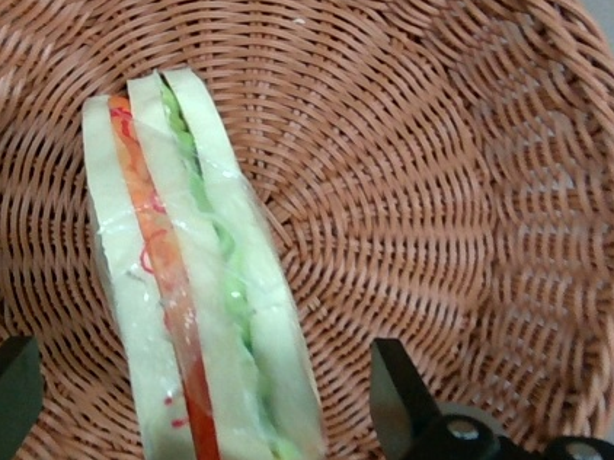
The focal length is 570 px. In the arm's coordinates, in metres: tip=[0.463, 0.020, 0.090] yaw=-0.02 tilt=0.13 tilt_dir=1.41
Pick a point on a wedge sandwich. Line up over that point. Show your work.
Wedge sandwich: pixel (198, 306)
Spot straight below the gripper: (209, 348)
Offset right in the image ≈ -0.001 m
Offset up in the image ≈ 0.016 m
Image right, in the arm's axes = (cos(yaw), sin(yaw)) = (cos(-0.02), sin(-0.02)) = (1.000, -0.020)
Image up, in the arm's axes = (-sin(yaw), cos(yaw)) = (0.020, 1.000)
Move = offset right * image right + offset up * image up = -0.001 * (1.000, -0.020) + 0.016 * (0.020, 1.000) = (-0.001, 0.016) m
New position = tip + move = (0.463, 0.020) + (-0.001, 0.016) = (0.462, 0.036) m
Length of the move = sqrt((-0.001)^2 + 0.016^2) = 0.016 m
Lined up before moving (within 0.02 m)? 0.016 < 0.02, so yes
